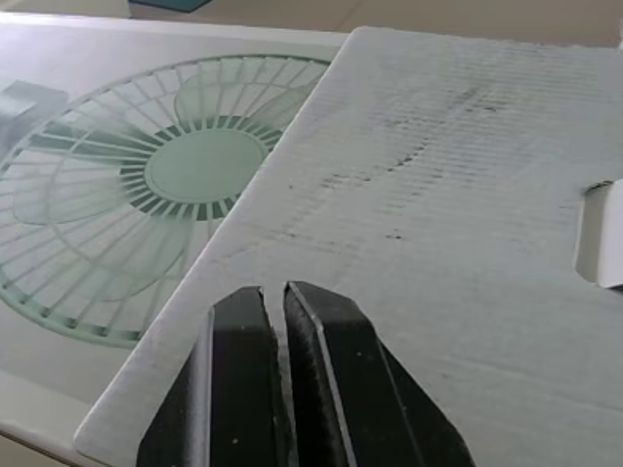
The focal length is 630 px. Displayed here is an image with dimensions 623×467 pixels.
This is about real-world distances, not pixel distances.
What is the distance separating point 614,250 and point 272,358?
0.233ft

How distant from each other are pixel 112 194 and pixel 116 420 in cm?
6.2

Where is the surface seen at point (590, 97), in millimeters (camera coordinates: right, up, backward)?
(66, 32, -157)

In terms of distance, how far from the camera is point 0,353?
10.8 cm

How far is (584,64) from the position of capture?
0.168 meters

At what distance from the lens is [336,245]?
0.407 ft

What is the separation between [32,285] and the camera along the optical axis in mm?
121

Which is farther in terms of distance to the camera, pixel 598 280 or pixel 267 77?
pixel 267 77

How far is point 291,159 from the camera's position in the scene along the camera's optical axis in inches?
5.76

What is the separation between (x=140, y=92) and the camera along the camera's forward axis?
175mm

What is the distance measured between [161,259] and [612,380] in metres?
0.081

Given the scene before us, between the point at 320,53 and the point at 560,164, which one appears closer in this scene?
the point at 560,164

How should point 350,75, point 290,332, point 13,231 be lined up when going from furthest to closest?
point 350,75
point 13,231
point 290,332

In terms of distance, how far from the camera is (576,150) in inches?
5.60

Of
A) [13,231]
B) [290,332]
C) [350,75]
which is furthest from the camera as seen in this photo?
[350,75]

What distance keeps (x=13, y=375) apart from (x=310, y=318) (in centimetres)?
5.6

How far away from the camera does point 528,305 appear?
109mm

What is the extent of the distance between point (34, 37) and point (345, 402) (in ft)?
0.642

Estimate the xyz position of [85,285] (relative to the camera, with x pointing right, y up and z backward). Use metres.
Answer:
(-0.045, -0.010, -0.120)

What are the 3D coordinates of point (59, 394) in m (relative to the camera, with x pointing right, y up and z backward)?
(-0.043, -0.027, -0.101)

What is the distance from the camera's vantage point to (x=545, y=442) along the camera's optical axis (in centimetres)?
9.1

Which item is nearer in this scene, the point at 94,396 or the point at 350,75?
the point at 94,396

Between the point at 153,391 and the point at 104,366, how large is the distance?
12 millimetres
